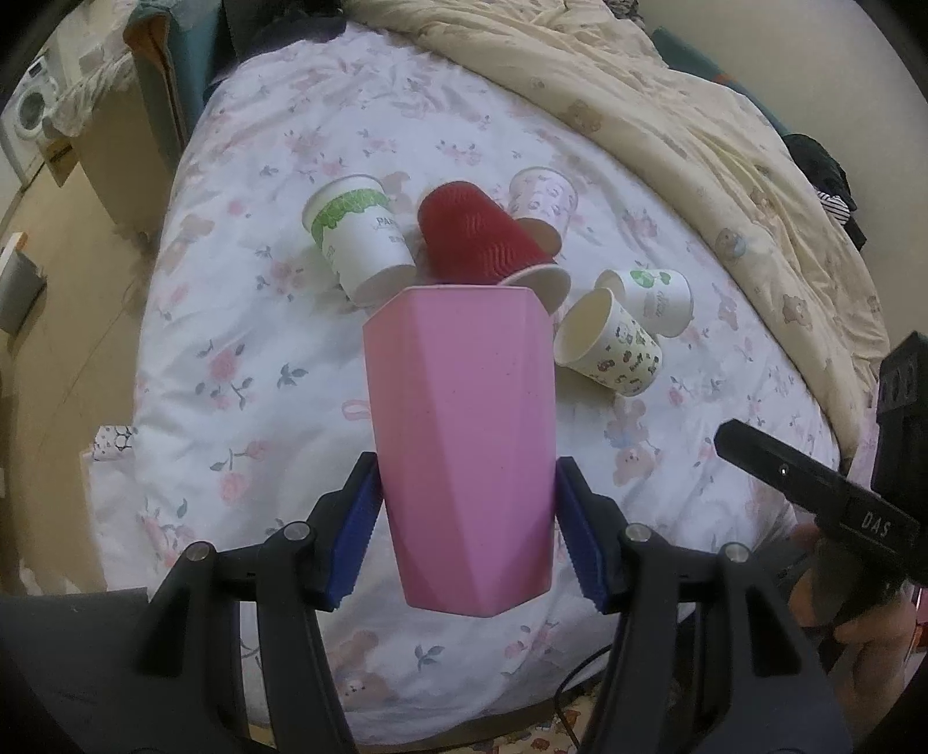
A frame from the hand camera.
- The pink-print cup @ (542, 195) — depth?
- 276 millimeters.
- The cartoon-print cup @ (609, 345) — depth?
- 235 millimeters.
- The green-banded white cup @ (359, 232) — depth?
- 217 millimeters.
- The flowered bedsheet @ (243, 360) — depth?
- 212 millimeters.
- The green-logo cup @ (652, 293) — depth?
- 276 millimeters.
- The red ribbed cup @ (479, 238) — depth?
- 228 millimeters.
